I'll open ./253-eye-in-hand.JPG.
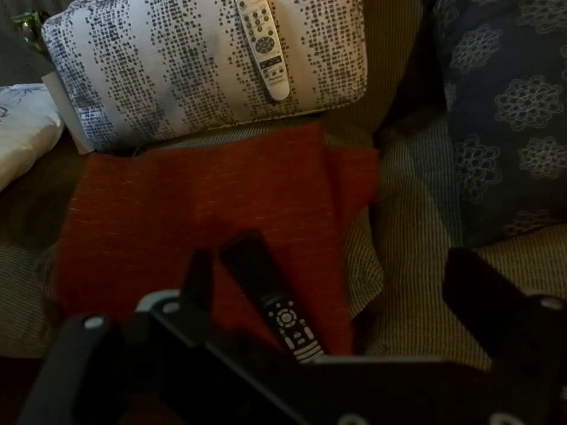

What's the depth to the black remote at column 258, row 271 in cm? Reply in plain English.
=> I'd estimate 54.9 centimeters.
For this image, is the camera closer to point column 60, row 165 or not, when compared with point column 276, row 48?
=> no
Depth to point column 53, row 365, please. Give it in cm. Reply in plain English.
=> It's about 9.1 centimeters away.
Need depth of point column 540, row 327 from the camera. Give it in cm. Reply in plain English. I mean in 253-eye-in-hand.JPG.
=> The camera is 10.7 centimeters from point column 540, row 327.
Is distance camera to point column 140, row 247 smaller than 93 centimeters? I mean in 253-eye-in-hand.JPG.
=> yes
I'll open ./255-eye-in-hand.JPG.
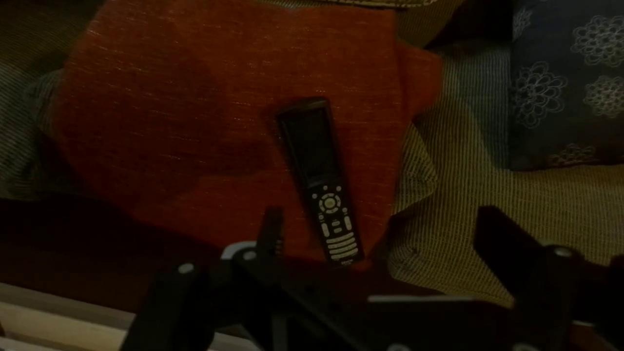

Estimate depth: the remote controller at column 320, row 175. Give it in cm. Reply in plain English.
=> Roughly 41.2 centimeters from the viewpoint.
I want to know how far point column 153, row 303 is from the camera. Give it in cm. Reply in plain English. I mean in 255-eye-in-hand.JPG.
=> About 9.3 centimeters from the camera.
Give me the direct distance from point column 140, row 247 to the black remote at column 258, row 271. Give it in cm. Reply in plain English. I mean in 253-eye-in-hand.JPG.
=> About 19.7 centimeters apart.
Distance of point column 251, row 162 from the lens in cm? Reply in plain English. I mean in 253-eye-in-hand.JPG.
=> About 66.1 centimeters.
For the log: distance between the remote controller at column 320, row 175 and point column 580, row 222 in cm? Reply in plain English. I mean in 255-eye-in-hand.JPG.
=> Roughly 36.6 centimeters.
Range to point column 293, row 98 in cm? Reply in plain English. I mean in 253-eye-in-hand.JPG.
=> Estimated at 73.2 centimeters.
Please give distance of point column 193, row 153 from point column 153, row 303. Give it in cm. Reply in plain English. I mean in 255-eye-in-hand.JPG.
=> Around 37.6 centimeters.
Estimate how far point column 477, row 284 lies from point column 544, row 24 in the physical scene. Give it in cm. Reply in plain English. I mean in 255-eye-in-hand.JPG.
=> Best guess: 38.3 centimeters.
